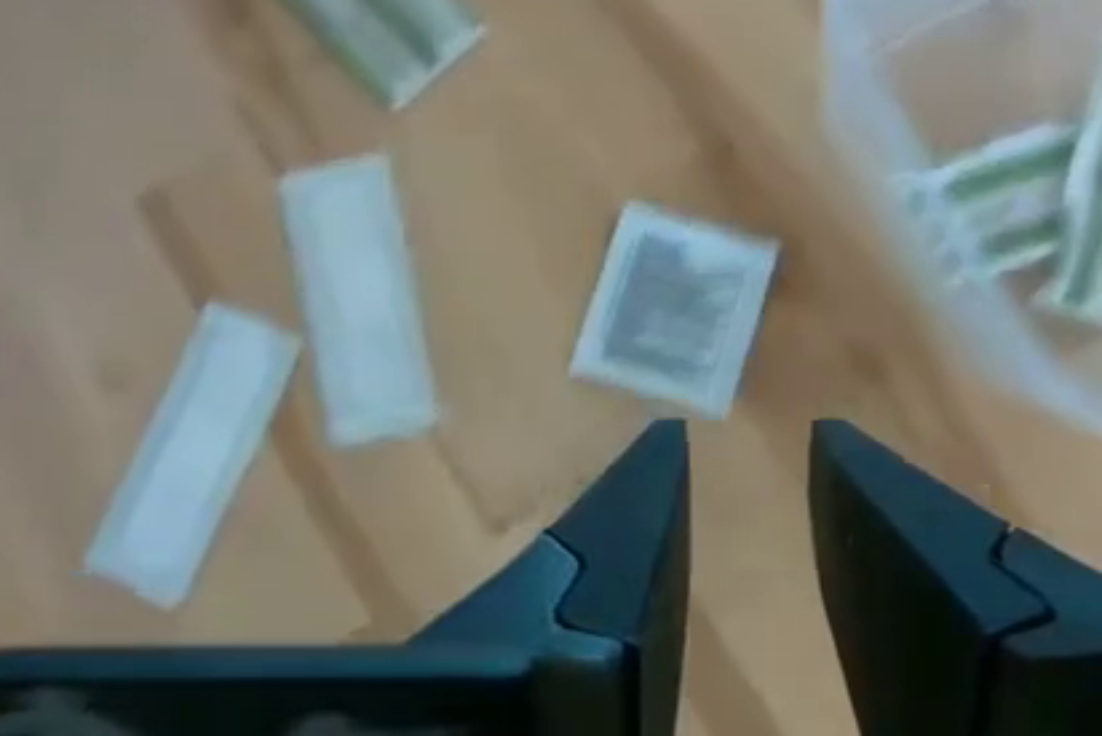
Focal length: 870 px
Input: With the gripper camera view in mind, would the white strip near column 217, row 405 be wider than 7 centimeters? Answer in JSON.
Output: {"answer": false}
Input: which direction does the white strip have to move sideways to be centered in the pic? Answer in JSON.
Output: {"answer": "right"}
